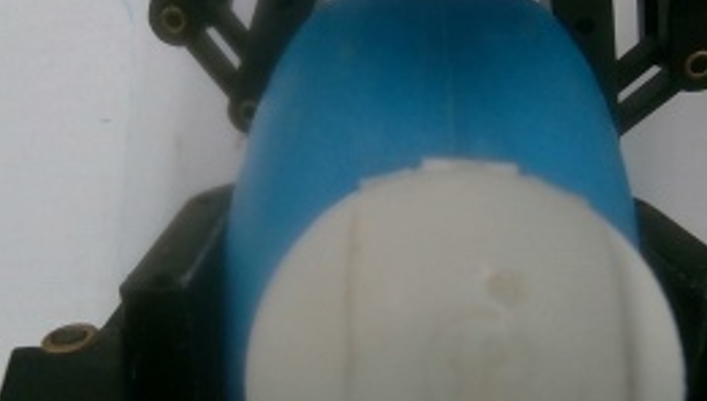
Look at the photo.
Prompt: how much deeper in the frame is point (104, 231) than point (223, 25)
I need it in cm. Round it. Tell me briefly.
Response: From the camera, point (104, 231) is more distant than point (223, 25) by 17cm.

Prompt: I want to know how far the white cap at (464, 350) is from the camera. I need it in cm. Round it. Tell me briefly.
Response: Along the camera's viewing axis, the white cap at (464, 350) is 6cm out.

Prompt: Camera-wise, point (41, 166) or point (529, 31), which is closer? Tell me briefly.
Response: Looking at point (41, 166) and point (529, 31), what sits nearer the lens is point (529, 31).

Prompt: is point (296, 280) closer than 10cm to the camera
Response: yes

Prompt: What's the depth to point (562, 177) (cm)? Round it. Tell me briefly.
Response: From the viewpoint of this photo, point (562, 177) is 7cm away.

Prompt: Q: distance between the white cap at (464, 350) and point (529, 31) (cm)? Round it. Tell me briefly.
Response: The 3D distance between the white cap at (464, 350) and point (529, 31) comes to 5cm.

